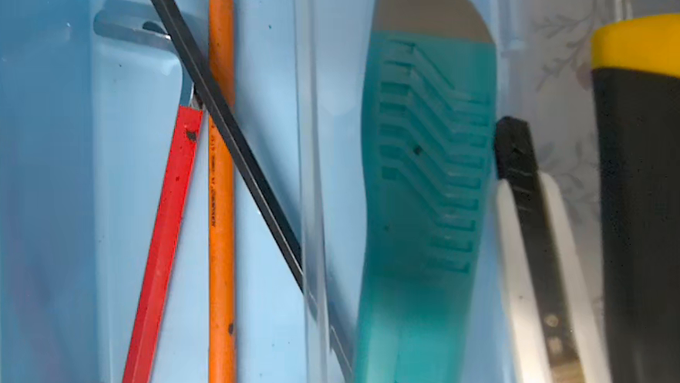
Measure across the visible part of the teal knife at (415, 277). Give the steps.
Physical size ≈ 2.8 cm
Edges: (362, 275), (473, 281)
Apparent size = √((473 - 362)² + (281 - 275)²) = 111 px
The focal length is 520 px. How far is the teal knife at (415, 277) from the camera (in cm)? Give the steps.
Depth = focal length × physical size / apparent size = 520 × 2.8 / 111 = 13.1 cm
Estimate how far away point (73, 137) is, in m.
0.196
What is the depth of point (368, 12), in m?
0.147
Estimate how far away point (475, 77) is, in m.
0.130
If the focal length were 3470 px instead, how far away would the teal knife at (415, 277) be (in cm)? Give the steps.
Depth = focal length × physical size / apparent size = 3470 × 2.8 / 111 = 87.5 cm
